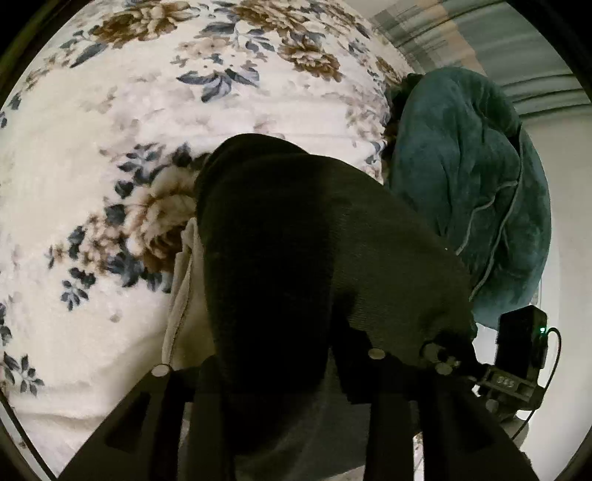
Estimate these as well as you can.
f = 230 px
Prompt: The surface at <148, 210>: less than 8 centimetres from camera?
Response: Nope

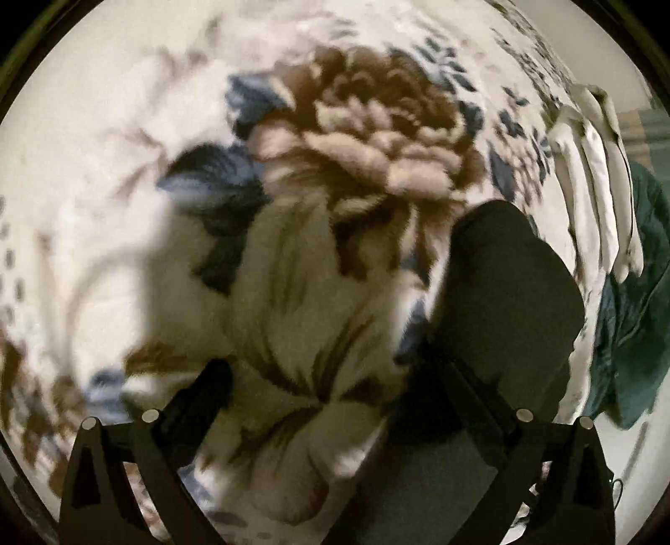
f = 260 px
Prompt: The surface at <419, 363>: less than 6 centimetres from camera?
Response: Nope

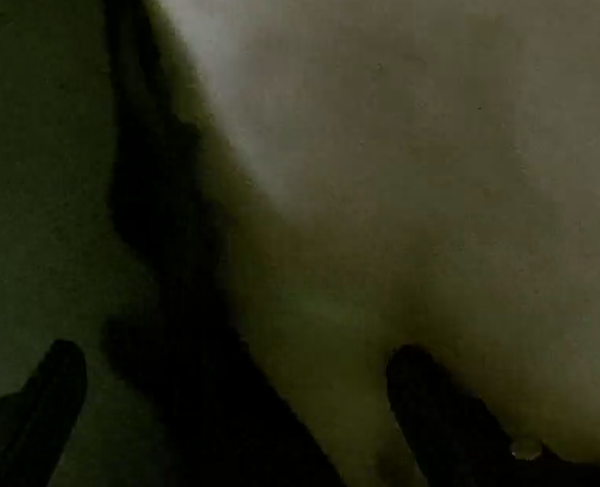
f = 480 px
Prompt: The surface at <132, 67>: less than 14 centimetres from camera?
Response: Yep

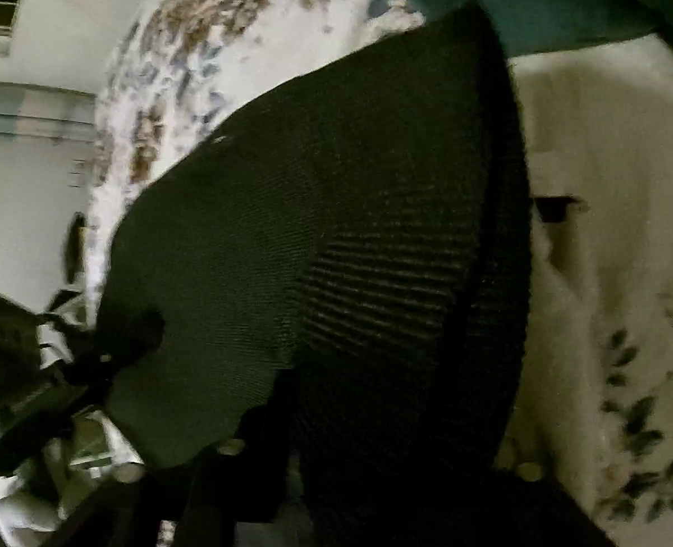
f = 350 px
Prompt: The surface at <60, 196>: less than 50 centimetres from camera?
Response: Nope

